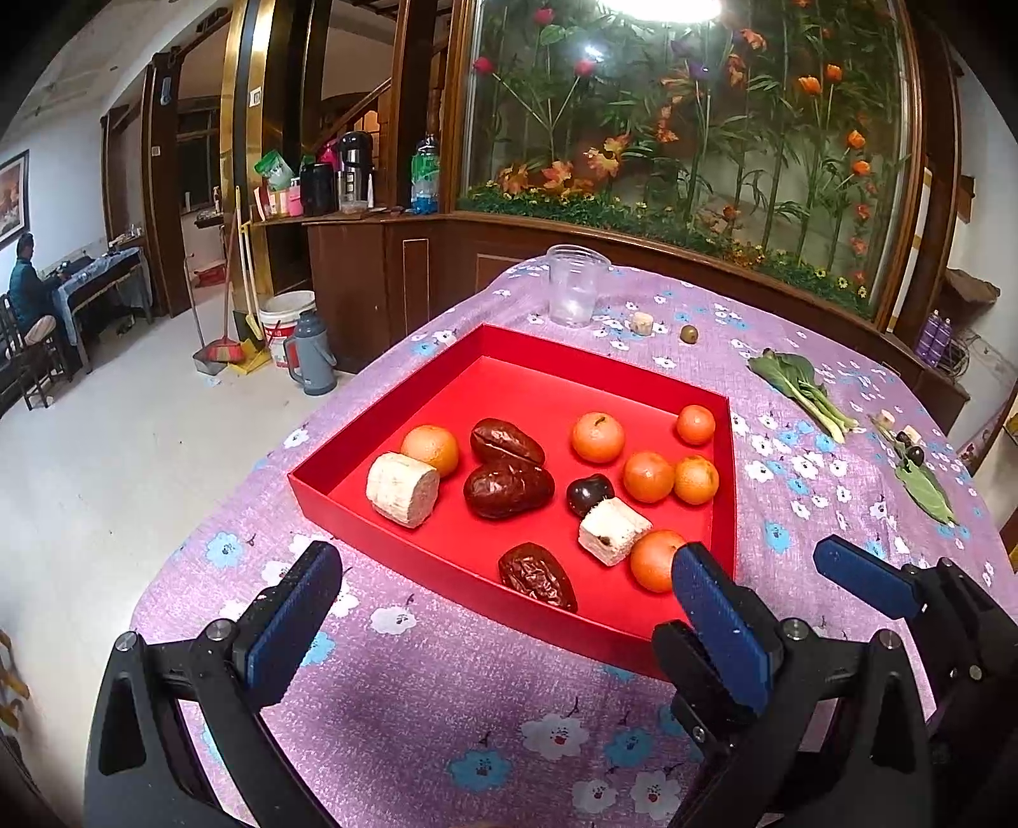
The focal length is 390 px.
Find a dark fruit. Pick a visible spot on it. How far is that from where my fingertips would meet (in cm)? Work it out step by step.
Where the fingertips would meet: pixel (507, 531), depth ≈ 13.1 cm
Dark fruit: pixel (585, 493), depth ≈ 21.6 cm
Forward = object depth − fingertip depth = 21.6 − 13.1 = 8.5 cm
Right of the fingertips ≈ 4.4 cm
Down from the fingertips ≈ 0.1 cm
Straight-line distance = √(forward² + right² + down²) = √(8.5² + 4.4² + 0.1²) = 9.6 cm
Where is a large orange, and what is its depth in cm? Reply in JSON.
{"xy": [698, 478], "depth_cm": 22.5}
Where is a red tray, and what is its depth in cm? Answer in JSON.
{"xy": [535, 383], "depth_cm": 33.5}
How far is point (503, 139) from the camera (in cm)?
118.3
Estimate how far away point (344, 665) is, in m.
0.14
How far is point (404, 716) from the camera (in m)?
0.13
